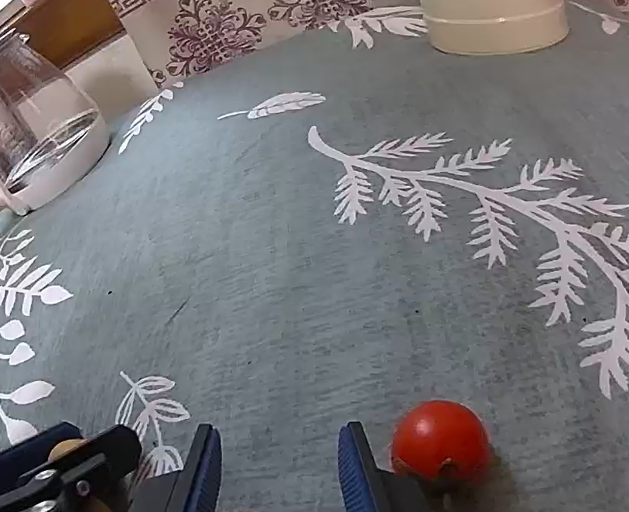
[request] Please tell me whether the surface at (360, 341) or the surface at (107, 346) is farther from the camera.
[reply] The surface at (107, 346)
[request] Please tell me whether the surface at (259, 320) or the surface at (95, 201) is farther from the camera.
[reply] The surface at (95, 201)
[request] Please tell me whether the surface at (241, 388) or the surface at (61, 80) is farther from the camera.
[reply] The surface at (61, 80)
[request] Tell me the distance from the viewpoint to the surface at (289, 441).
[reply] 15.1cm
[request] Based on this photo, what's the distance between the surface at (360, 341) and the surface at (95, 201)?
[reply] 29.8cm
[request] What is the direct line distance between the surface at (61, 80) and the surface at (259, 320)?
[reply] 44.1cm
